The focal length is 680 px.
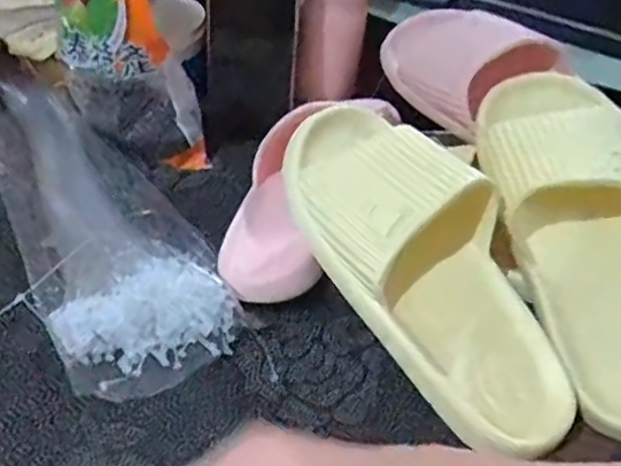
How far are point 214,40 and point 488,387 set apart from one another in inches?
15.01

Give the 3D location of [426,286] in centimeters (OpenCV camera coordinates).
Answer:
(7.4, 3.4, 43.9)

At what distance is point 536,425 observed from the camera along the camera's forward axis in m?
0.406

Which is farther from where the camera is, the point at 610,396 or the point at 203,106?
the point at 203,106

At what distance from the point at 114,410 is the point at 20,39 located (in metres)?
0.403

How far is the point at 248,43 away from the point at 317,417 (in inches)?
13.46

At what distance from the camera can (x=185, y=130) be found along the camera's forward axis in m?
0.602

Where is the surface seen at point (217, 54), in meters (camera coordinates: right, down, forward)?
(-0.084, -0.161, 0.613)

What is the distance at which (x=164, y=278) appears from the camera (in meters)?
0.462

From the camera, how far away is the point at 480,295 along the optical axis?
0.442 metres

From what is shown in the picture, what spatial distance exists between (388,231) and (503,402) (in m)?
0.123

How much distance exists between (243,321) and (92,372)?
10.2 centimetres

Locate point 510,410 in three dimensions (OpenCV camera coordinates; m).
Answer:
(0.119, 0.106, 0.411)

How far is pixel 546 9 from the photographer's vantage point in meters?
0.660

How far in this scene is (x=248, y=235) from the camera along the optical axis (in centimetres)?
50.7

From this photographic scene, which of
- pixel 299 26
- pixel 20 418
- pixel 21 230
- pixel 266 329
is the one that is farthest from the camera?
pixel 299 26

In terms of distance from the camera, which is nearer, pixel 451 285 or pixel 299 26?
pixel 451 285

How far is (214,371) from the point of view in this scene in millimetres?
440

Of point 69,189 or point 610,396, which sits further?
point 69,189

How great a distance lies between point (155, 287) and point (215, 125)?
0.225m

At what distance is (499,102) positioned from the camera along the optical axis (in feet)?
1.687

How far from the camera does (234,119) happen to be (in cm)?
63.1

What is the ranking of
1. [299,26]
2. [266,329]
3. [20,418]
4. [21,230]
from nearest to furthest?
[20,418] → [266,329] → [21,230] → [299,26]
